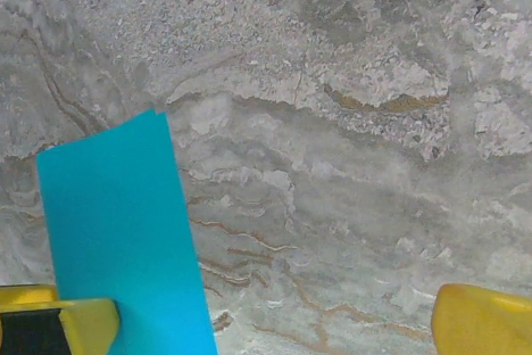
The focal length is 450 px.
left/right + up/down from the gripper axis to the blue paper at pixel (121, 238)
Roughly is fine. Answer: left: 2 inches, down: 3 inches
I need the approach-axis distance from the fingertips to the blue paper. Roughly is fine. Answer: 5 inches
